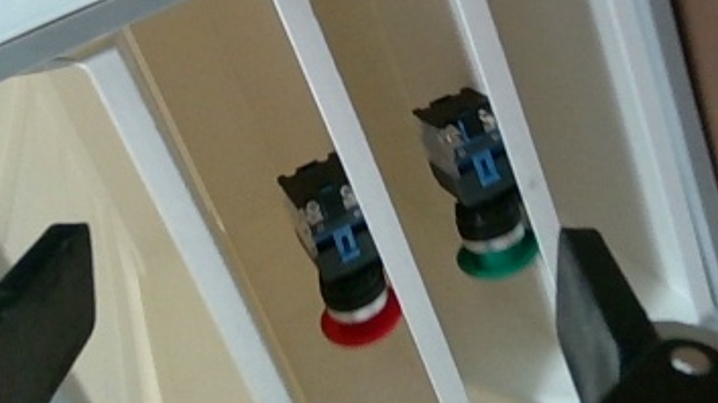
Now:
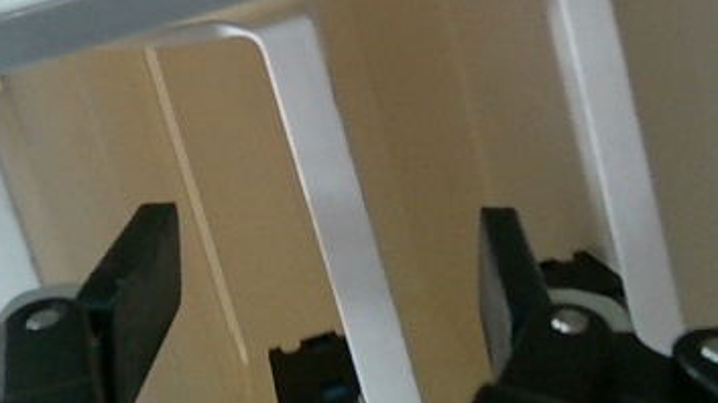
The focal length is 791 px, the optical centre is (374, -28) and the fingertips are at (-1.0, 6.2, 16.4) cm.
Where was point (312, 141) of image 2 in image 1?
[305, 41]
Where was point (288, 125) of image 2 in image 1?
[289, 32]
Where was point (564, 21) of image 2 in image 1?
out of view
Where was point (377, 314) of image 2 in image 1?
[355, 143]
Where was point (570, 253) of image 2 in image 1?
[458, 89]
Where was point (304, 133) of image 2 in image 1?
[299, 36]
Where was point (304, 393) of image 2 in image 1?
[308, 192]
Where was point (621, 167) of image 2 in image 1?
[481, 34]
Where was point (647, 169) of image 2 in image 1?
[496, 33]
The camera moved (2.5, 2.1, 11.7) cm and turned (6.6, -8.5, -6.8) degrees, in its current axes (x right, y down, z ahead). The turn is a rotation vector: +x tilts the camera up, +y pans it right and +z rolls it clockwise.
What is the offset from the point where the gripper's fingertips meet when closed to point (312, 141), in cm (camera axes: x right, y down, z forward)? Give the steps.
Match in image 1: (305, 41)
Lens distortion: small
With the camera's turn undone = (305, 41) rotated by (-6.6, 8.5, 6.8) degrees = (409, 132)
Disparity in x = 409 − 312 = 97 px
Pixels from centre = 409 − 374 = 35 px
Depth = (focal length × move right − pixels from centre × move ahead) / disparity = (791 × 2.5 − 35 × 11.7) / 97 = (1977.5 − 409.5) / 97 = 1568 / 97 = 16.2 cm
Right of the camera = (x − centre x) × depth / focal length = (312 − 374) × 16.2 / 791 = -1.3 cm
Down from the camera = (y − centre y) × depth / focal length = (141 − (-28)) × 16.2 / 791 = 3.5 cm
From the fingertips = (right, down, depth) − fingertips = (-1.3, 3.5, 16.2) − (-1.0, 6.2, 16.4) = (-0.3, -2.7, -0.2) cm
Between the fingers? no
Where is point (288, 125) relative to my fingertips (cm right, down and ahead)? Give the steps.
Match in image 1: (289, 32)
Lens distortion: small
With the camera's turn undone = (289, 32) rotated by (-6.6, 8.5, 6.8) degrees = (394, 121)
Disparity in x = 394 − 288 = 106 px
Pixels from centre = 394 − 374 = 20 px
Depth = (focal length × move right − pixels from centre × move ahead) / disparity = (791 × 2.5 − 20 × 11.7) / 106 = (1977.5 − 234) / 106 = 1743.5 / 106 = 16.4 cm
Right of the camera = (x − centre x) × depth / focal length = (288 − 374) × 16.4 / 791 = -1.8 cm
Down from the camera = (y − centre y) × depth / focal length = (125 − (-28)) × 16.4 / 791 = 3.2 cm
From the fingertips = (right, down, depth) − fingertips = (-1.8, 3.2, 16.4) − (-1.0, 6.2, 16.4) = (-0.8, -3.0, 0.0) cm
Between the fingers? no
